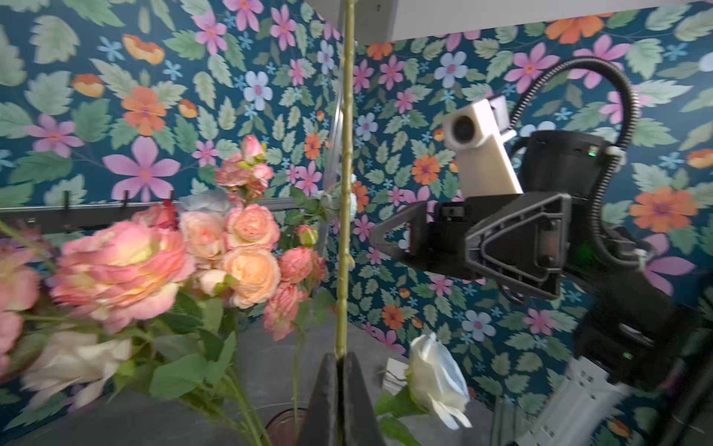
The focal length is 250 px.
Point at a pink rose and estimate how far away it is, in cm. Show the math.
Pixel: (253, 229)
Opposite edges: (226, 226), (278, 227)
Apparent size = √((278 − 226)² + (227 − 226)²) = 52 px
Physical size ≈ 6.9 cm
Depth = focal length × physical size / apparent size = 250 × 6.9 / 52 = 33.2 cm
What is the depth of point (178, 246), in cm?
18.9
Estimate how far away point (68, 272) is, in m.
0.151
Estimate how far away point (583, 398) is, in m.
0.381
